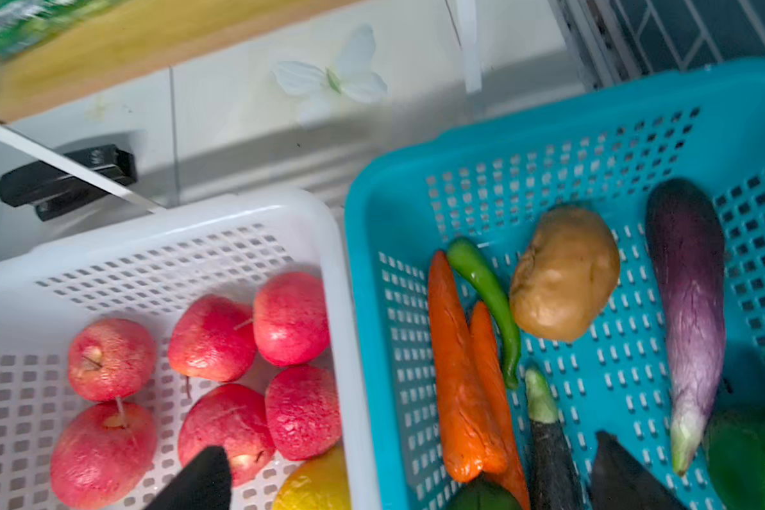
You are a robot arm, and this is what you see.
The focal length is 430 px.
> Would denying that the green pepper at (466, 259) is to the right of the purple aubergine be a mistake?
[A] no [B] yes
A
> Is the pixel column number of the purple aubergine lower than that of the image's centre column?
[A] no [B] yes
A
